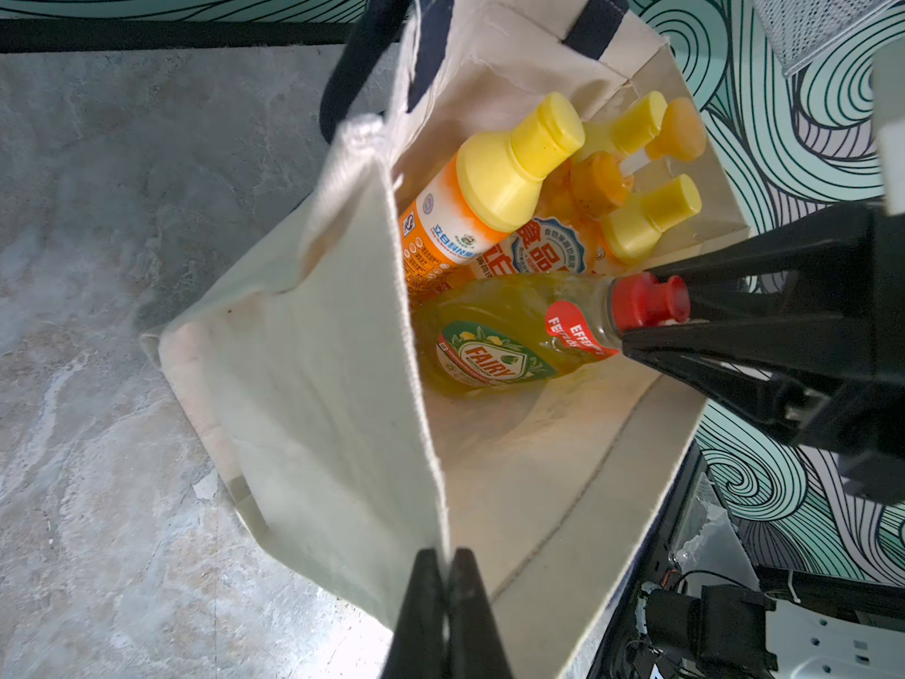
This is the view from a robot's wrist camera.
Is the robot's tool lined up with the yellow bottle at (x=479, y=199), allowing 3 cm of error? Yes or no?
No.

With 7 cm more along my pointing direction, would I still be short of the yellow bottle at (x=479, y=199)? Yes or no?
Yes.

